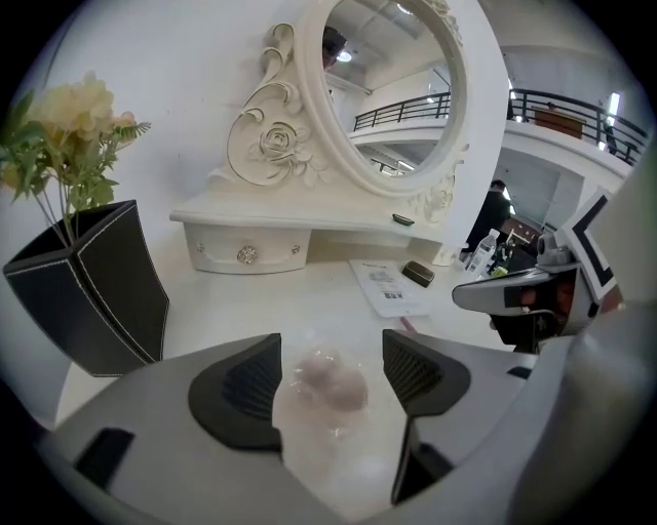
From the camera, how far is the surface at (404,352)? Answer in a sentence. In this image, the depth of the surface at (404,352) is roughly 2.6 inches.
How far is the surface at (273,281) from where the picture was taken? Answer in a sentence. The surface at (273,281) sits 8.2 inches from the camera.
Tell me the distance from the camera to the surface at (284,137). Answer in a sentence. Judging by eye, the surface at (284,137) is 8.1 inches from the camera.
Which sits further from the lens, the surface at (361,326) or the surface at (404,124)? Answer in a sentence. Measured from the camera, the farther of the surface at (404,124) and the surface at (361,326) is the surface at (404,124).
